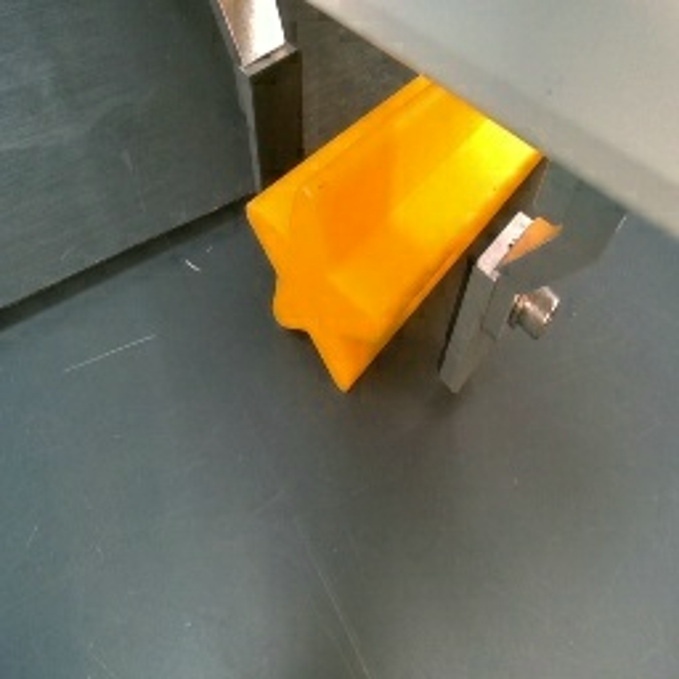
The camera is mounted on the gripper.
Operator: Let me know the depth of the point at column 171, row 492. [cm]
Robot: 11.9 centimeters
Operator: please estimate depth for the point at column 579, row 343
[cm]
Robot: 14.9 centimeters
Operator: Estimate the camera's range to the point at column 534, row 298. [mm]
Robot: 103 millimeters
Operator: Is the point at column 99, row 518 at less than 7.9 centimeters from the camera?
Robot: No
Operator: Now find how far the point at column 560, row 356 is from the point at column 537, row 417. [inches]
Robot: 0.9 inches
